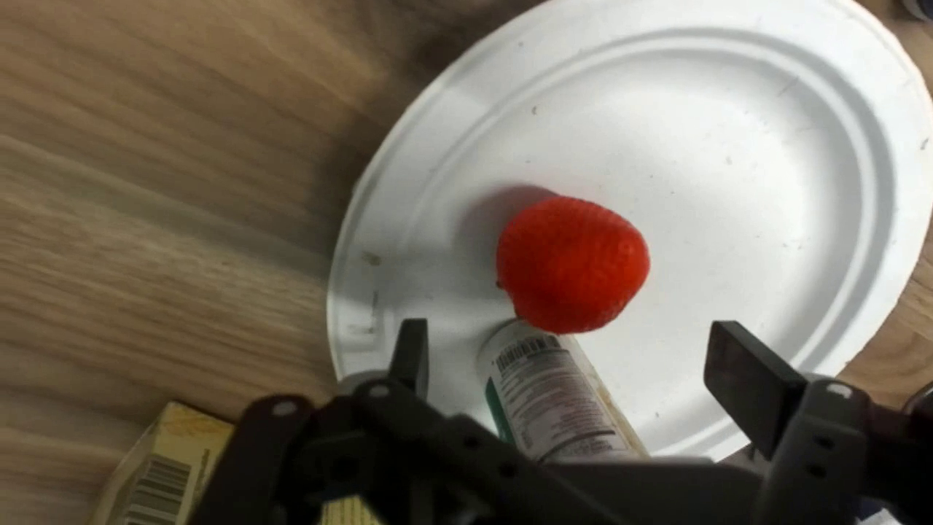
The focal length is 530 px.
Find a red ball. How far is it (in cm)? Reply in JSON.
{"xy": [572, 265], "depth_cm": 15.1}
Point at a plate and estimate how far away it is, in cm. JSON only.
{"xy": [729, 146], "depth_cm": 18.5}
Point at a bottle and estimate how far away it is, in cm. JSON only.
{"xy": [557, 402], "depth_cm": 16.7}
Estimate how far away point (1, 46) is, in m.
0.131
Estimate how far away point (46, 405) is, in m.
0.183
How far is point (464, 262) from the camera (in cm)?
18.8
